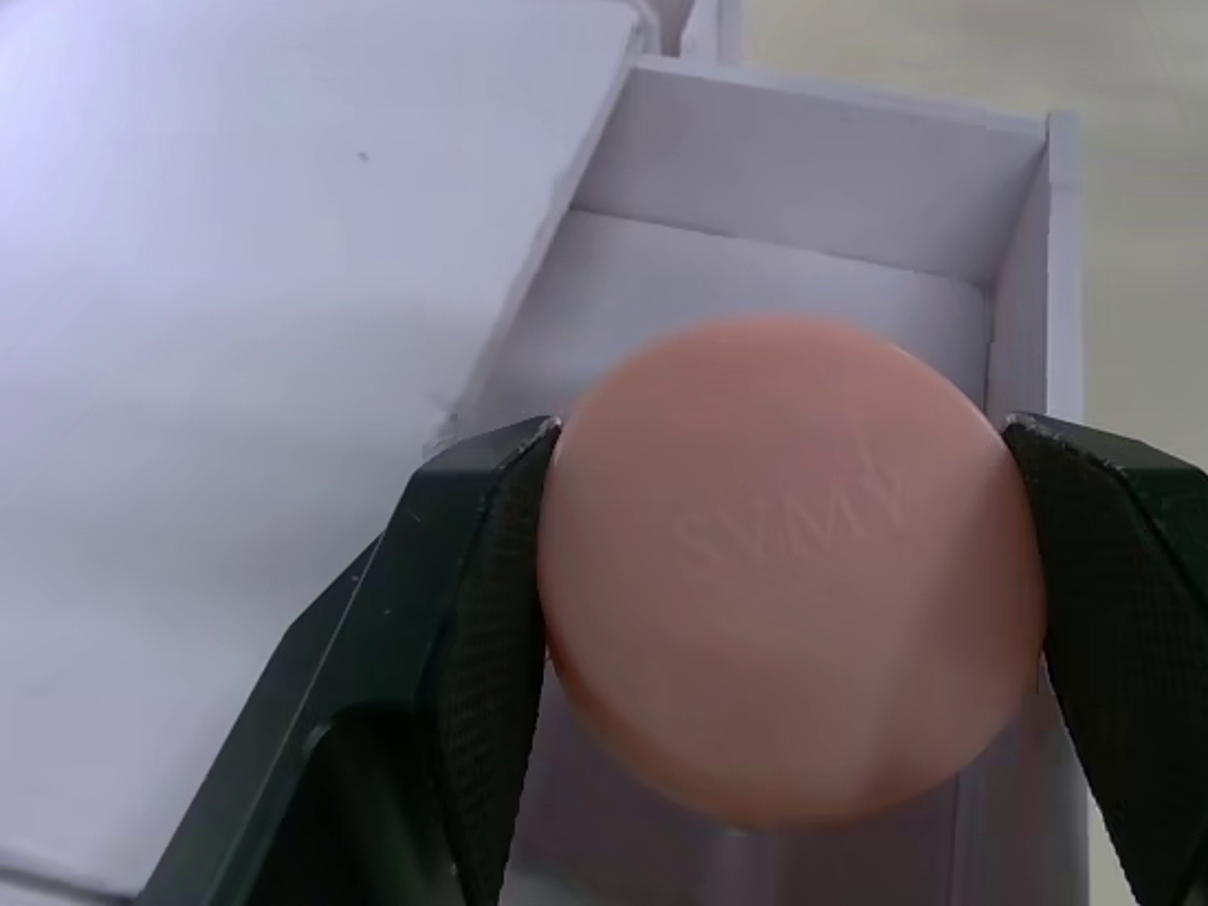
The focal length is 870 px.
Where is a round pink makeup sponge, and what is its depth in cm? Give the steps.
Location: (788, 575)
Edges: (746, 318), (831, 826)
Apparent size = √((831 − 746)² + (826 − 318)²) = 515 px
True size ≈ 5.3 cm
Distance from the camera = focal length × true size ÷ apparent size = 870 × 5.3 ÷ 515 = 9.0 cm
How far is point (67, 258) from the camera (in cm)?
12.8
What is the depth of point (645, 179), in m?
0.184
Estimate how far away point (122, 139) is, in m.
0.146
